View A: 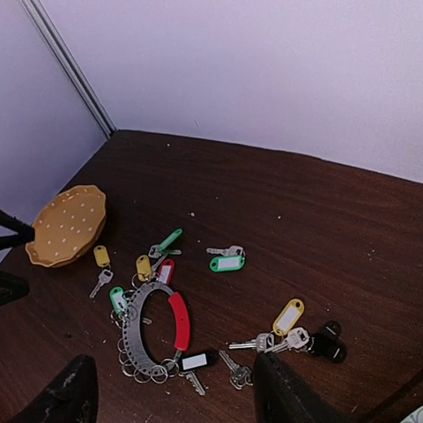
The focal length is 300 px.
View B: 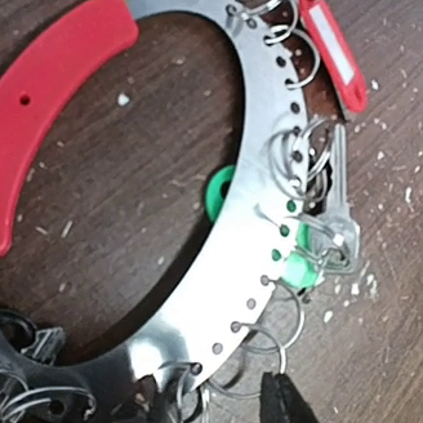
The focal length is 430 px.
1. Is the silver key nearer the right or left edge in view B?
right
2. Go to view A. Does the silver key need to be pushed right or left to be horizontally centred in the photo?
right
